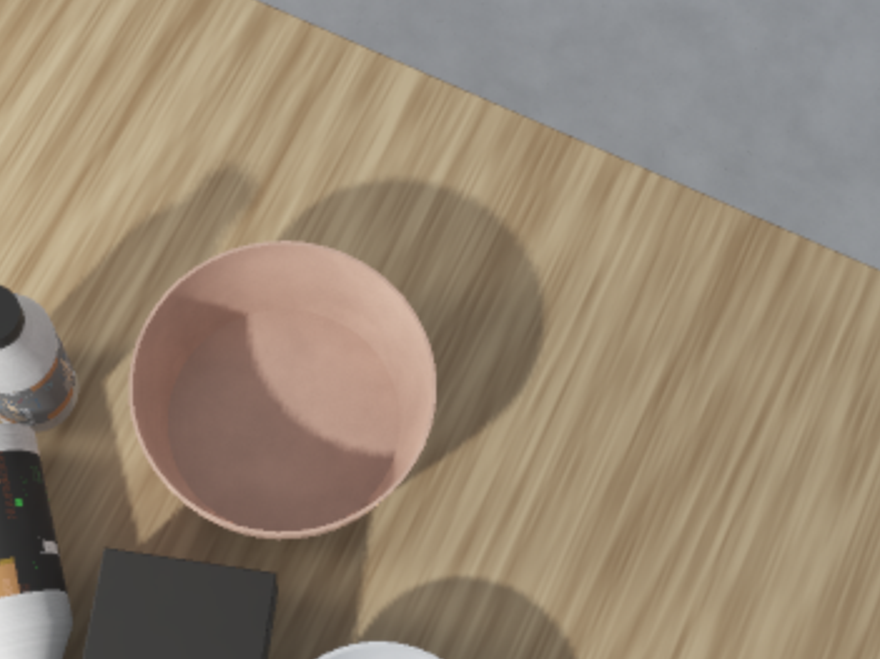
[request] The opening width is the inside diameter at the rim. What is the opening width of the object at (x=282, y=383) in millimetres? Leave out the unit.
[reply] 154
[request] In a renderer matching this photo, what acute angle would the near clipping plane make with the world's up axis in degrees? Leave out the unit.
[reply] 70
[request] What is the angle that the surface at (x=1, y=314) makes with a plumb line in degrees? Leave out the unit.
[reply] 89
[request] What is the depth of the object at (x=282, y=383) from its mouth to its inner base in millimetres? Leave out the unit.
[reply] 67
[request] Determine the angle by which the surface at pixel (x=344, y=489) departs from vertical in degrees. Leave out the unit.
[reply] 90
